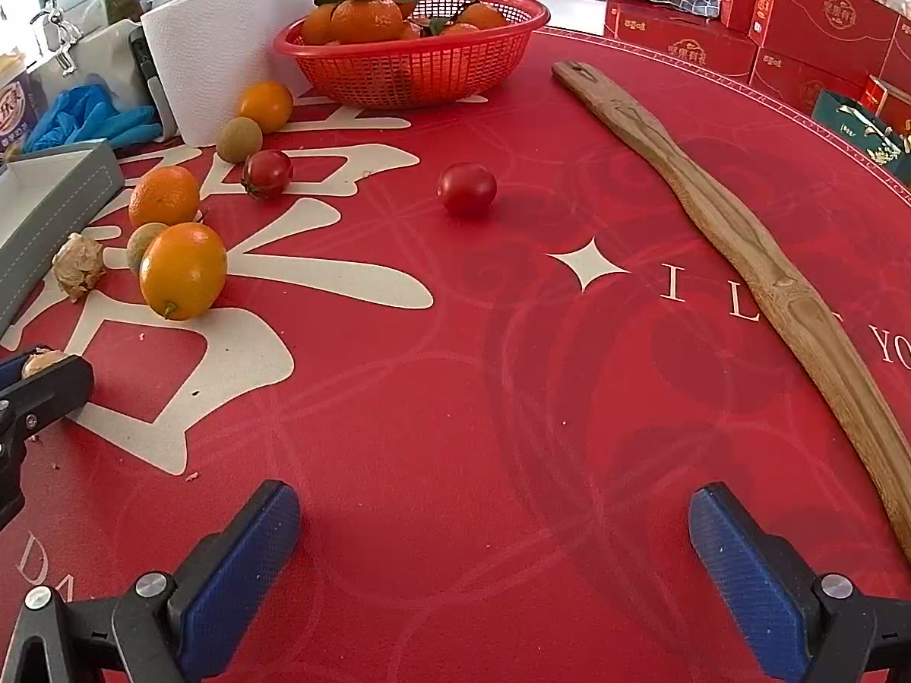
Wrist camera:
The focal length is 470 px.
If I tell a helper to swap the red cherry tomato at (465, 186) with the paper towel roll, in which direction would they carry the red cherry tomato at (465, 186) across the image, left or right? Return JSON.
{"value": "left"}

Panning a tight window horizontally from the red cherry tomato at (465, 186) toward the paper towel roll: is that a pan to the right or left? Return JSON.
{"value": "left"}

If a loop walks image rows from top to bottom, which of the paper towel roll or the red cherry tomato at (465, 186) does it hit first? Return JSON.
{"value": "the paper towel roll"}

